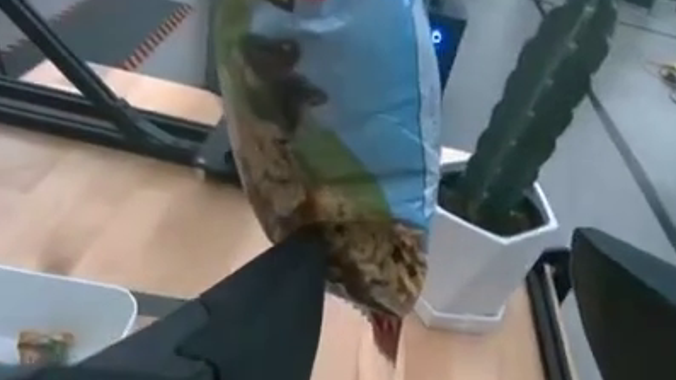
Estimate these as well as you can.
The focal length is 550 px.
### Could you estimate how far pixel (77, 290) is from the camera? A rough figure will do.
Close to 0.46m.

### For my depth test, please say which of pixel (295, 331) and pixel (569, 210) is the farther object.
Farther: pixel (569, 210)

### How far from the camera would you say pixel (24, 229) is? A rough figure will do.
Maybe 0.60m.

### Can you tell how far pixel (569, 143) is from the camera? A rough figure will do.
That's 2.76m.

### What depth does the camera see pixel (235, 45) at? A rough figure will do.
Roughly 0.09m.

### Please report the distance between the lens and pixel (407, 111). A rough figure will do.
Estimated at 0.09m.

